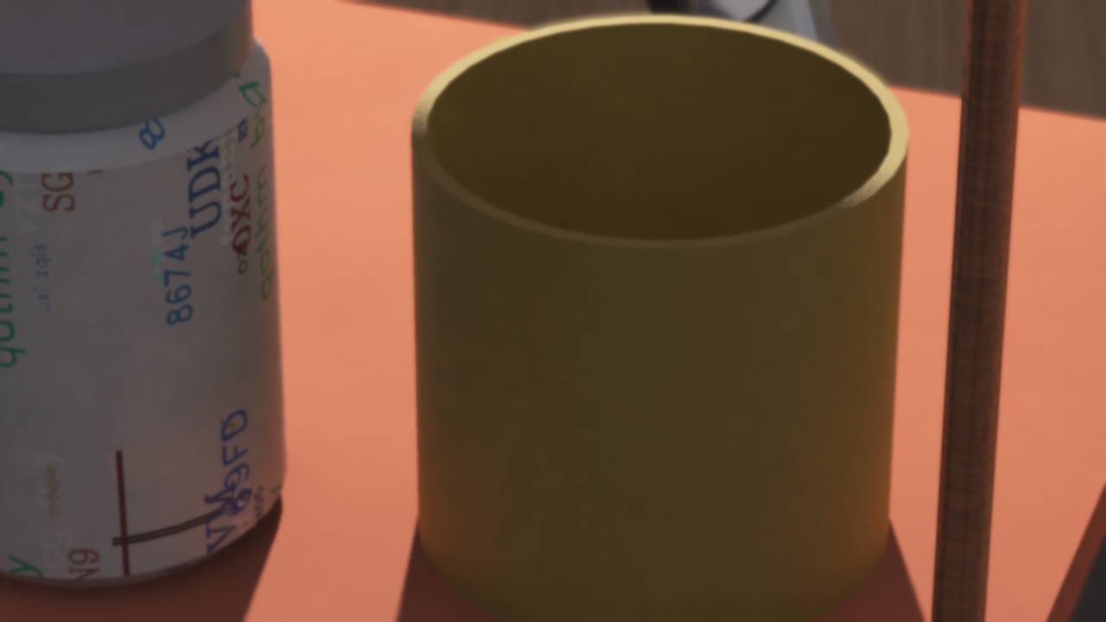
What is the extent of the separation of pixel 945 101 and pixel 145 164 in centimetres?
27.4

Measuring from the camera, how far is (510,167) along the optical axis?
0.780m

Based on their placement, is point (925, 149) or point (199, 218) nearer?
point (199, 218)

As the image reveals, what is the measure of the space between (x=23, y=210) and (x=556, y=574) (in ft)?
0.386

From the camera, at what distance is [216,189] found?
28.59 inches

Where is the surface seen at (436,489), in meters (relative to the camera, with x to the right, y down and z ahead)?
(-0.022, 0.033, 0.756)

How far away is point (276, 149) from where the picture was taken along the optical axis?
2.993 ft

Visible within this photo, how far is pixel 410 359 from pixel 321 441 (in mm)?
36

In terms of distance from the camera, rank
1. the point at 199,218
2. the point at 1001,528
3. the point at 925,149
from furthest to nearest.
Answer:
the point at 925,149 > the point at 1001,528 > the point at 199,218

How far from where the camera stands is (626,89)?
0.782 meters

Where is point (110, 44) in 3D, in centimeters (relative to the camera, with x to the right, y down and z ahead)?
(-7.8, -4.7, 70.8)

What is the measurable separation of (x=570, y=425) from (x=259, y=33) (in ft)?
0.875

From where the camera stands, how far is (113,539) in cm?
75.0

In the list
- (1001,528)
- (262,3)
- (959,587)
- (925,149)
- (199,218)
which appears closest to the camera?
(959,587)

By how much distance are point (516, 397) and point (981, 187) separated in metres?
0.132

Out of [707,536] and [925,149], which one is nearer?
[707,536]

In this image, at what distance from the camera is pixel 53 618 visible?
0.753m

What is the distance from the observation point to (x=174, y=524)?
2.470ft

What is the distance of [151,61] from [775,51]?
0.424 feet

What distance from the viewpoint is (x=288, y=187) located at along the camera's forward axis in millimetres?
897

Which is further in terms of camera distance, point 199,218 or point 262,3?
point 262,3

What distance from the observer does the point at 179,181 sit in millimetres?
719

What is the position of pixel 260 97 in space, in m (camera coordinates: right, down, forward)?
(-0.053, -0.039, 0.734)
